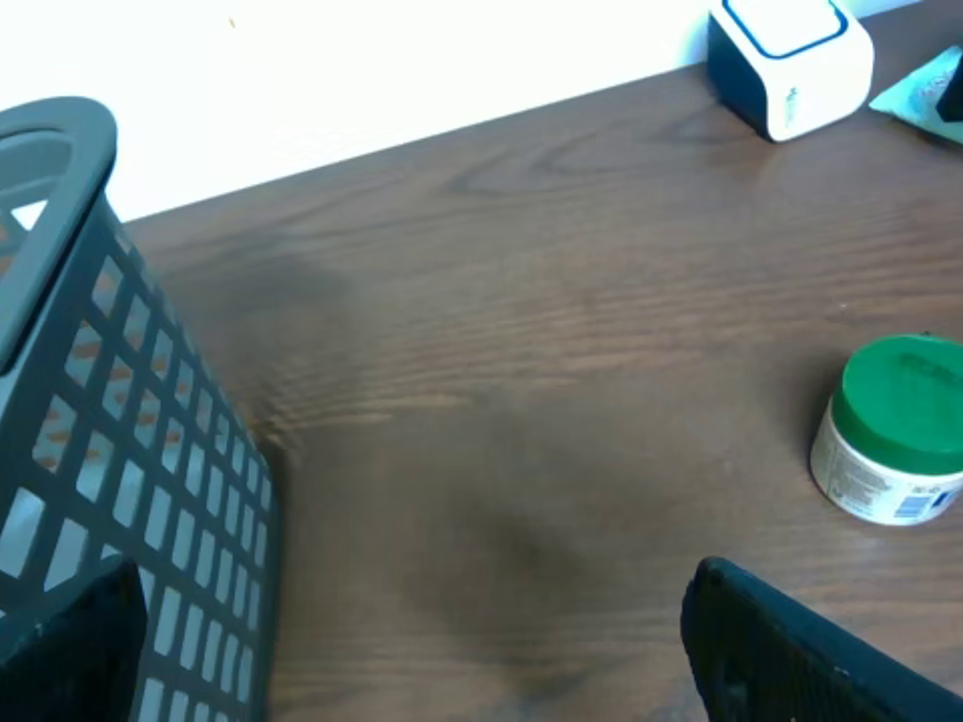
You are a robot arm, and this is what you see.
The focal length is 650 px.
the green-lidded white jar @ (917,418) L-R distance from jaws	Right: 233 millimetres
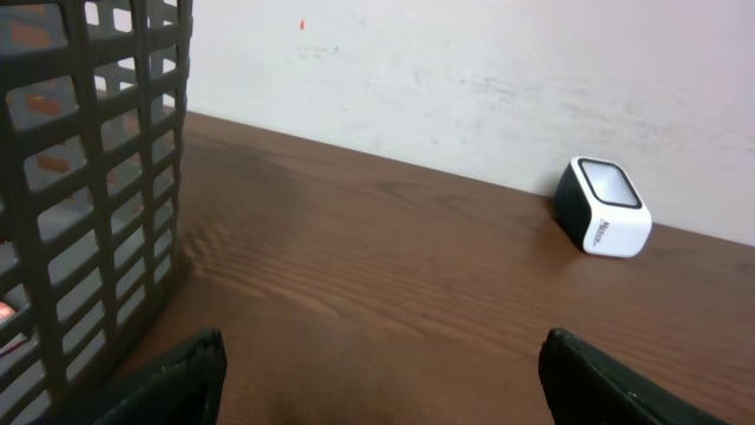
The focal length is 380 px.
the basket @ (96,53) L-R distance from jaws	Left: 106 millimetres
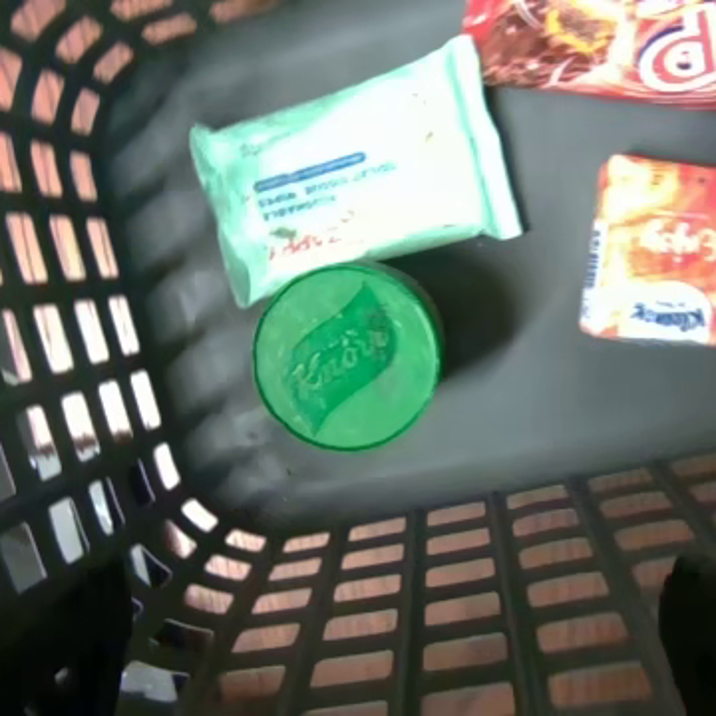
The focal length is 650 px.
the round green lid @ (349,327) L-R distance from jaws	Left: 14 millimetres
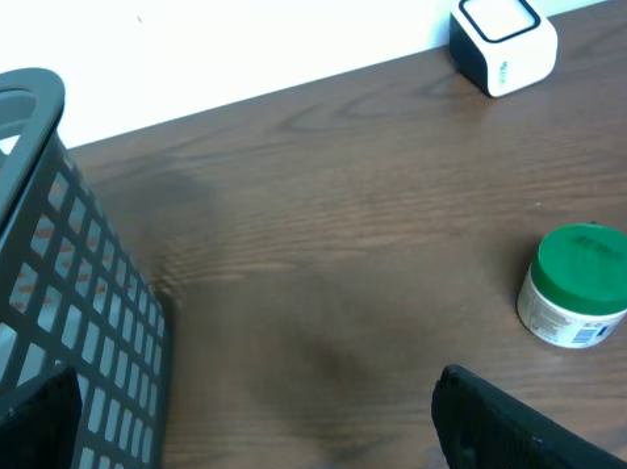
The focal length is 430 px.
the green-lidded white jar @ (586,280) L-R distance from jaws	Right: 233 millimetres
